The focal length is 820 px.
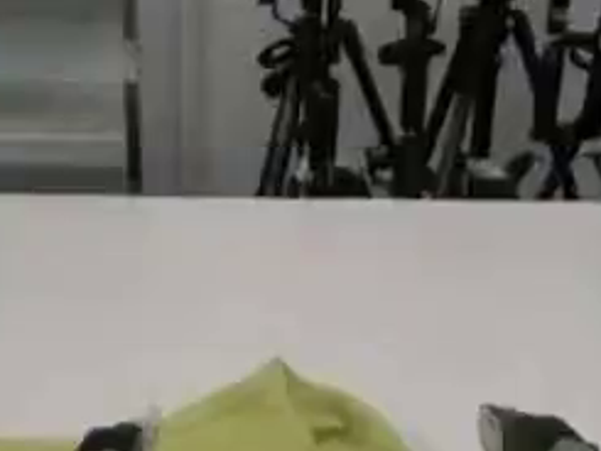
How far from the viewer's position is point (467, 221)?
0.634m

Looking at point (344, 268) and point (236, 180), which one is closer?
point (344, 268)

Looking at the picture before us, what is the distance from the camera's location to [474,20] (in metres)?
1.246

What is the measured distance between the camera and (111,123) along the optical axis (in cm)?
117.0

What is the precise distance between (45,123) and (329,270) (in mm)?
759

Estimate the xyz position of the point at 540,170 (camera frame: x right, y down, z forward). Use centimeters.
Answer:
(41.5, -9.4, 140.5)

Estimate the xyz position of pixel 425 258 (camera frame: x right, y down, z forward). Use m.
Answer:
(0.086, 0.023, 0.559)

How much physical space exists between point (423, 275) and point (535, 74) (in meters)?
0.871

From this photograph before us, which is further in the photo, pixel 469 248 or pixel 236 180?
pixel 236 180

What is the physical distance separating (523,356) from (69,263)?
296 mm

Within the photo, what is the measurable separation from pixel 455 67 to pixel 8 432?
1030mm

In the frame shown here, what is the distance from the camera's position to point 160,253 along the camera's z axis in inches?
21.94

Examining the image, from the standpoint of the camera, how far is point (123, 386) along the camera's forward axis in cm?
39.1

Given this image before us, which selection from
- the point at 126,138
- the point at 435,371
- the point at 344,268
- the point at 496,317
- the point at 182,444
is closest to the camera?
the point at 182,444

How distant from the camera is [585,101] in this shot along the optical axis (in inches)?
55.22

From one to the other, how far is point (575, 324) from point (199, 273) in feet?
0.765

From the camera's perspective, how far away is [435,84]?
1.292m

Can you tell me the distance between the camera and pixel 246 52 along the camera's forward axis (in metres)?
1.603

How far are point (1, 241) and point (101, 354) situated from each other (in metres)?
0.190

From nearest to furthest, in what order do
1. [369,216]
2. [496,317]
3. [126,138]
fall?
[496,317]
[369,216]
[126,138]

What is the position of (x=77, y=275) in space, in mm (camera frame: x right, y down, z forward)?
(-141, 32, 516)

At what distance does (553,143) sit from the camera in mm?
1355
